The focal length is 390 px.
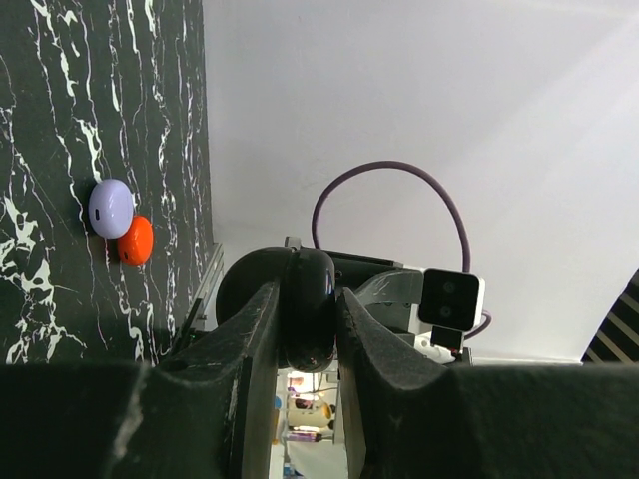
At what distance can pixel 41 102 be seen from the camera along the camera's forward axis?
0.245 meters

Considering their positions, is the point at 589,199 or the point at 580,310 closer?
the point at 589,199

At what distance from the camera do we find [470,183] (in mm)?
773

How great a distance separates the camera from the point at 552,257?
2.785 ft

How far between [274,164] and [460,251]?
1.440 feet

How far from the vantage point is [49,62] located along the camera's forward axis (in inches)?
9.89

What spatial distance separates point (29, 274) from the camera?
0.798ft

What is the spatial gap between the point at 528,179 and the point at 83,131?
2.517 feet

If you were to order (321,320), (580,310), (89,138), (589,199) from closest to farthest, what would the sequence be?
(321,320), (89,138), (589,199), (580,310)

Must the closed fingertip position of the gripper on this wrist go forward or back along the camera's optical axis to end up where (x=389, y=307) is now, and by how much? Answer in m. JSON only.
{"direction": "forward", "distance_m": 0.120}

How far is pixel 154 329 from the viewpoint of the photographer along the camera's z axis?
0.475m

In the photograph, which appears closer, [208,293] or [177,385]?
[177,385]

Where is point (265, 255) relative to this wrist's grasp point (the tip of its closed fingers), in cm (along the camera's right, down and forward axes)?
(-1.7, -1.3, 0.9)

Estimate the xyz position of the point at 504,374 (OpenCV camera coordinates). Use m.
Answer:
(0.017, 0.011, 0.034)

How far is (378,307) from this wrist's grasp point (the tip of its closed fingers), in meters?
0.129

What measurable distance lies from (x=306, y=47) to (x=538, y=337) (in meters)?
0.852

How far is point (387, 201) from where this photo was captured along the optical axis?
2.608 ft

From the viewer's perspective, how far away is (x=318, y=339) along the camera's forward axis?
5.24 inches

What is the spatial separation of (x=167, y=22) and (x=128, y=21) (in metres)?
0.114

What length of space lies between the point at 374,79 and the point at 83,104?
1.732 ft

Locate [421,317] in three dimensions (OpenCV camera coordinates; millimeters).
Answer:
(83, 57, 296)

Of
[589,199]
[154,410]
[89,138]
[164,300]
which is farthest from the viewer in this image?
[589,199]

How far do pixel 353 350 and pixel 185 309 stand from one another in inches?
22.59

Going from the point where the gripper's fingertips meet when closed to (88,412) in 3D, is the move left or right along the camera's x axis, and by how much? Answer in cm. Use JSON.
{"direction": "left", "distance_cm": 1.6}

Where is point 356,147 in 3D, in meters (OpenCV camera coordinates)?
(0.085, -0.182, 0.748)

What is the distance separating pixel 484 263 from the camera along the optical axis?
855 millimetres

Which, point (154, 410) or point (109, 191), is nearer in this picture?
point (154, 410)
